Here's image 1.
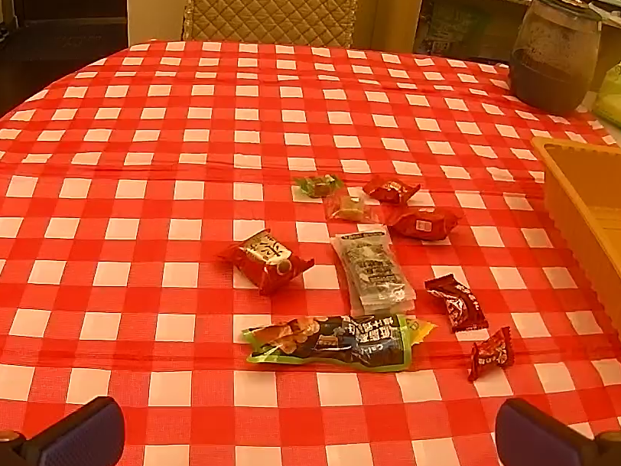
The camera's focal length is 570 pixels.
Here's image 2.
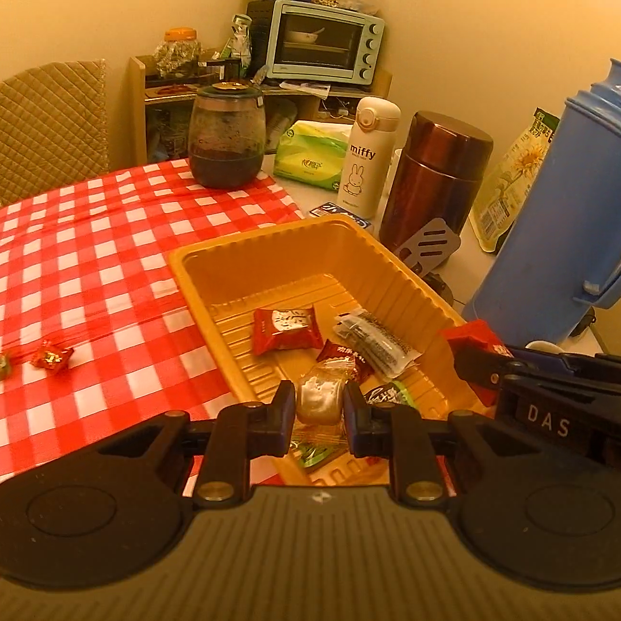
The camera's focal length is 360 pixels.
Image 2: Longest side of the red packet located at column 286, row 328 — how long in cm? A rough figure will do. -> Approximately 6 centimeters.
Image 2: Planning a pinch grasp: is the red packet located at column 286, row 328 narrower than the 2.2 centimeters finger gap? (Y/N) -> N.
